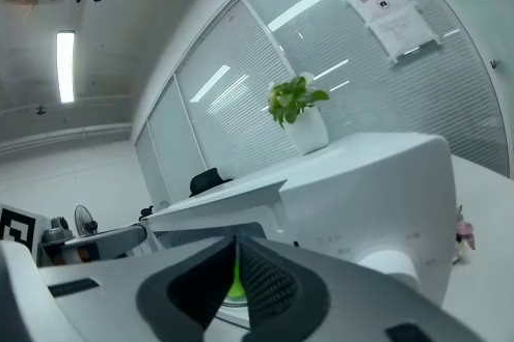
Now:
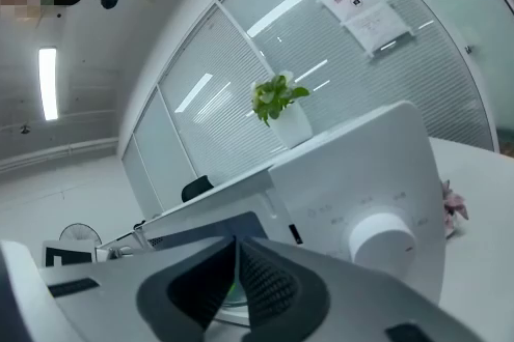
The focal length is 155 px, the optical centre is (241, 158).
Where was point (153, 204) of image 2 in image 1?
[162, 191]
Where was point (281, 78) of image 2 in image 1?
[301, 80]
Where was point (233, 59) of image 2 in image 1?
[251, 53]
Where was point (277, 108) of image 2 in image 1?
[294, 111]
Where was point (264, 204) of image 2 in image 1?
[270, 217]
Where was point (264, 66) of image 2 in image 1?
[283, 62]
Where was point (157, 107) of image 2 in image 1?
[172, 95]
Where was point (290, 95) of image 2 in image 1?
[308, 99]
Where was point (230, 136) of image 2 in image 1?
[243, 130]
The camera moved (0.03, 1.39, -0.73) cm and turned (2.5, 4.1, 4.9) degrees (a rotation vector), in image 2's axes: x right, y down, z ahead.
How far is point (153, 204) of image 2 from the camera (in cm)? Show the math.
Same point in image 1: (162, 191)
Lens distortion: too large to triangulate
Estimated depth ≈ 228.9 cm
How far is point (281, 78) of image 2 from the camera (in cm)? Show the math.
Same point in image 1: (301, 80)
Lens distortion: too large to triangulate
Estimated depth ≈ 25.0 cm
